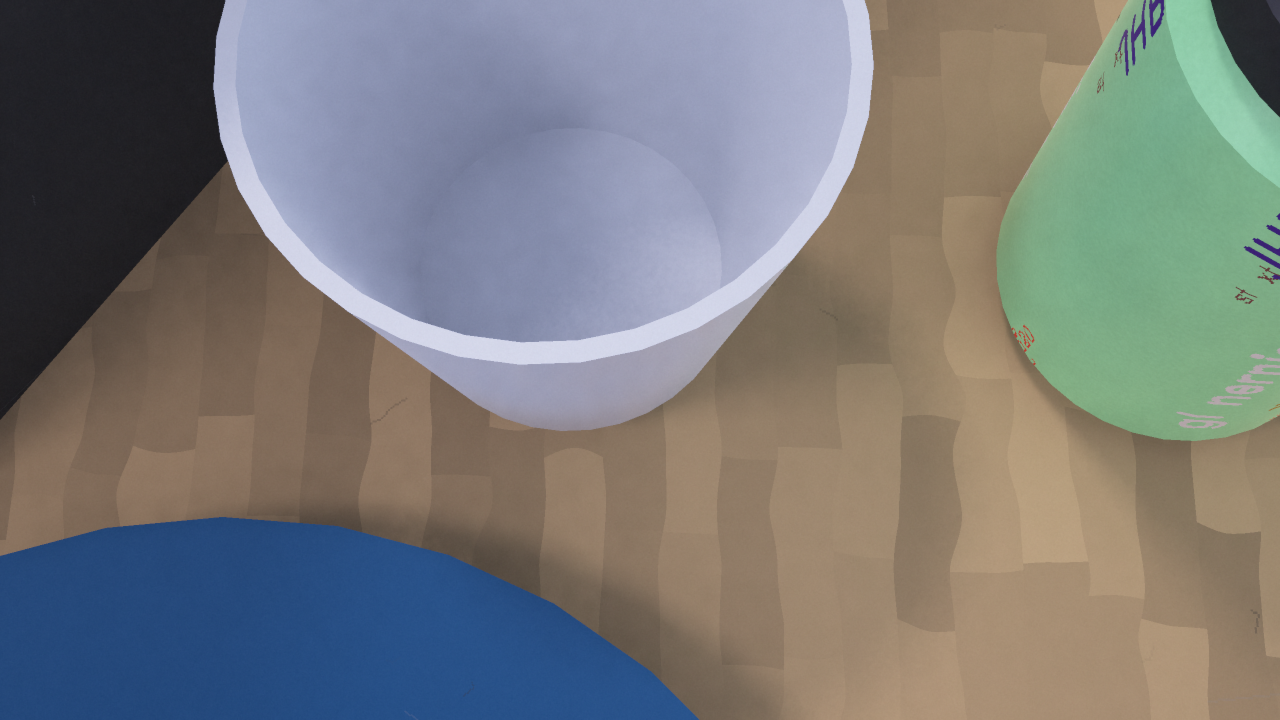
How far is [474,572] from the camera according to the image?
0.780 ft

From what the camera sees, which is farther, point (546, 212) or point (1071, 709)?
point (546, 212)

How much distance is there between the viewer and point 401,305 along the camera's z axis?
0.250 m

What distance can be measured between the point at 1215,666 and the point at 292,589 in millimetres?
162

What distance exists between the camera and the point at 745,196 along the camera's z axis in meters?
0.257

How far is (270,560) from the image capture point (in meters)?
0.240

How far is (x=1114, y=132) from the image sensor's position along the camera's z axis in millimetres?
206

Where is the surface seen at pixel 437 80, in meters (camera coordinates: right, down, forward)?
(-0.036, -0.050, 0.257)

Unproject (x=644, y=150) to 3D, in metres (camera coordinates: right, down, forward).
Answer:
(0.001, -0.041, 0.283)

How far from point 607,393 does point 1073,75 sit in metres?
0.132

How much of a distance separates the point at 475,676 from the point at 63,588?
70mm

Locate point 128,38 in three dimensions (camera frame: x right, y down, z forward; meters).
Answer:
(-0.084, -0.053, 0.237)

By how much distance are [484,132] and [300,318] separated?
0.050m

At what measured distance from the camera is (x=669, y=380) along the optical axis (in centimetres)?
23.4

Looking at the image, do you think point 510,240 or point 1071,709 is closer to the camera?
point 1071,709

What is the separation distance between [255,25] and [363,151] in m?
0.043

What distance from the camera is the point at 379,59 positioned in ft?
0.791

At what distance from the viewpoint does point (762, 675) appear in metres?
0.256

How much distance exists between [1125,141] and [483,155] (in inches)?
5.01

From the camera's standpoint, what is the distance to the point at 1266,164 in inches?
6.98

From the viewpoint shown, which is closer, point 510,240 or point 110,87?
point 110,87
